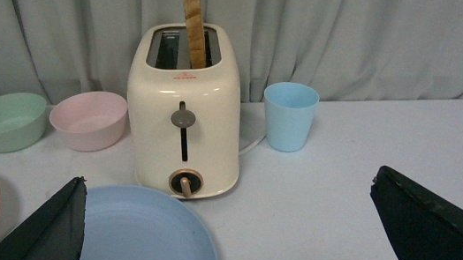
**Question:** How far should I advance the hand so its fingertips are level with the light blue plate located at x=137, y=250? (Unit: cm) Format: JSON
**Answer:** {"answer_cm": 16.8}

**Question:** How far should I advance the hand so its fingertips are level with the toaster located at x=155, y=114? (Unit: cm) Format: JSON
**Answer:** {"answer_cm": 23.9}

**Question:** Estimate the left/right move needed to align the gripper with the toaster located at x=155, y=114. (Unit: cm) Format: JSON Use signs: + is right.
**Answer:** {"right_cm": -4.2}

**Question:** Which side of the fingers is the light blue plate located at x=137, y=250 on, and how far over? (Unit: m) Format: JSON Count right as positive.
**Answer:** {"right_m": -0.061}

